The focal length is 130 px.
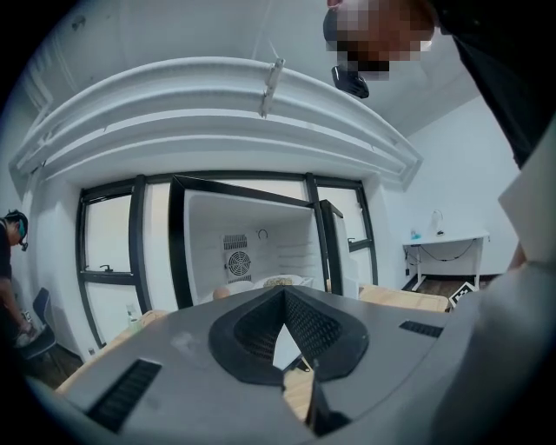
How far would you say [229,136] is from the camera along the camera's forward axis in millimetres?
869

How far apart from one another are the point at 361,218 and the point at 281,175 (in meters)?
1.235

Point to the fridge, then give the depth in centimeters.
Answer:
(260,253), 49.7 centimeters

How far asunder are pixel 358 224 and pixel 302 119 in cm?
139.9

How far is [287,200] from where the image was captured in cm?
33.6

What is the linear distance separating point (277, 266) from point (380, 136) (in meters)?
1.611

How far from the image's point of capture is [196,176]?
1.004m

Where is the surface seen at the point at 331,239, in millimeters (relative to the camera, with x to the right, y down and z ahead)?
(167, 55, 409)

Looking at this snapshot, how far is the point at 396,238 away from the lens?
1.402 m

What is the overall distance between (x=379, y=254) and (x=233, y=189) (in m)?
1.948

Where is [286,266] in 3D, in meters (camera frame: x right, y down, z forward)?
(0.025, 0.174, 0.506)

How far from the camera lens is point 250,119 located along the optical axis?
2.694 feet

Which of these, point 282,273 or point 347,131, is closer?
point 282,273

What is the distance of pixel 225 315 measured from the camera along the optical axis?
64 millimetres

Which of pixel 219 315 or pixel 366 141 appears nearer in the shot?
pixel 219 315

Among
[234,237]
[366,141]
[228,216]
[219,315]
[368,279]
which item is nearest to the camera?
[219,315]

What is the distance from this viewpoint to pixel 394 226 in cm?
141.9

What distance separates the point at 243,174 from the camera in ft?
3.811
